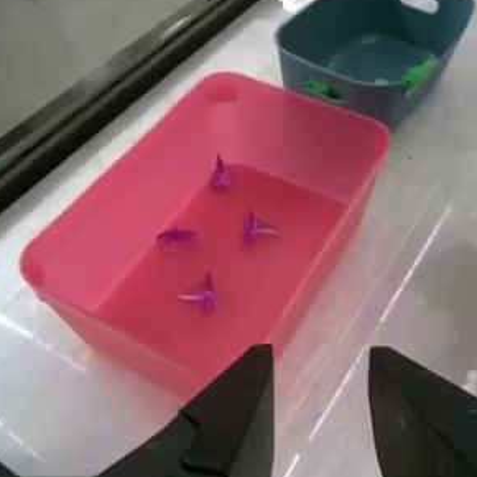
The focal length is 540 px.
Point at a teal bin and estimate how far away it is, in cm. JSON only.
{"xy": [365, 43], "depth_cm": 45.8}
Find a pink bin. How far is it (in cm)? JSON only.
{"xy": [300, 148], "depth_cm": 34.6}
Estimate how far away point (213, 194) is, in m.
0.361
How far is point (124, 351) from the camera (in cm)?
25.8
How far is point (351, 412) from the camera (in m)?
0.276
